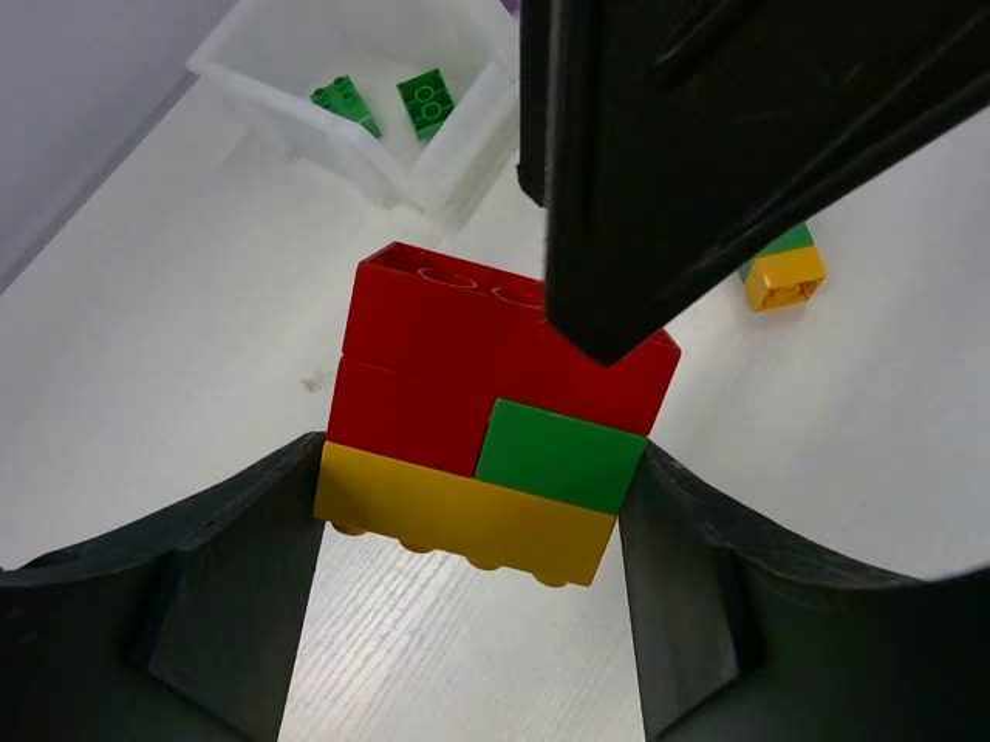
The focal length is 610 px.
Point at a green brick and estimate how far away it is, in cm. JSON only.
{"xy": [537, 452], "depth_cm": 12.2}
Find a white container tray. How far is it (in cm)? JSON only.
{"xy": [276, 50], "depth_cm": 41.1}
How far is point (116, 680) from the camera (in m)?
0.067
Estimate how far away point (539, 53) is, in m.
0.132
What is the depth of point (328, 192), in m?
0.419
